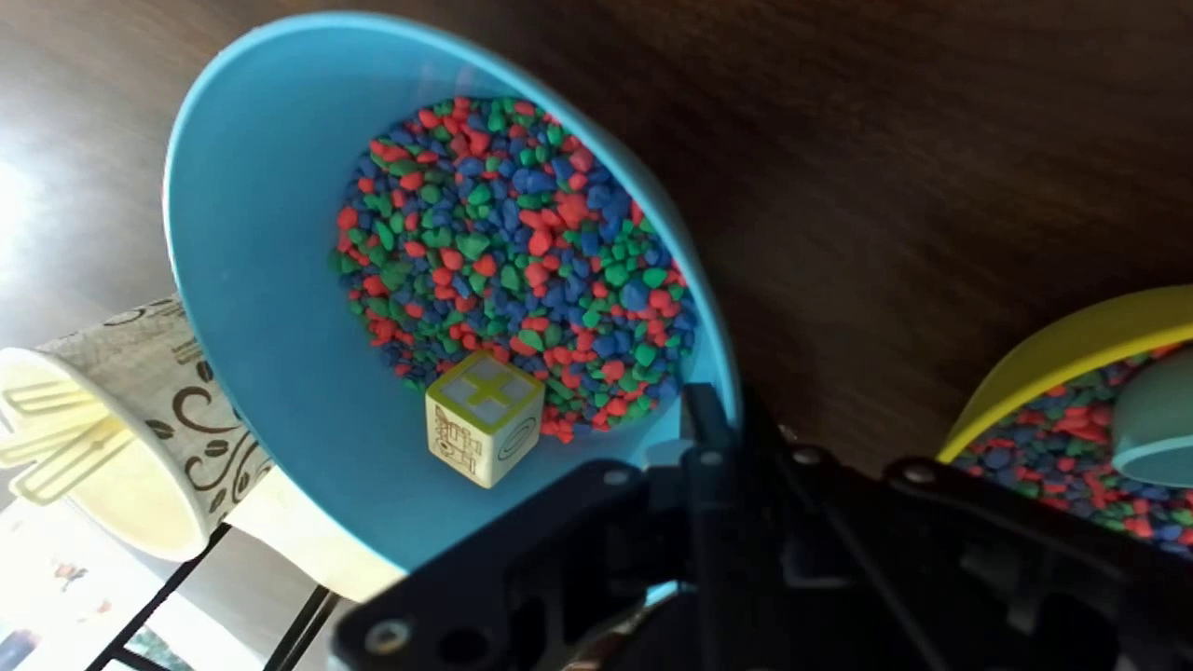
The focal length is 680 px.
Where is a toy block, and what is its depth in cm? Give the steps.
Pixel: (484, 419)
Edge pixels: (449, 465), (514, 368)
Apparent span = √((514 − 449)² + (465 − 368)²) = 117 px
Physical span ≈ 4.3 cm
Distance from the camera = focal length × physical span / apparent span = 680 × 4.3 / 117 = 25.0 cm
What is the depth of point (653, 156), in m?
0.239
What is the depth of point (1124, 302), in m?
0.211
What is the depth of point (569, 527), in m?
0.106
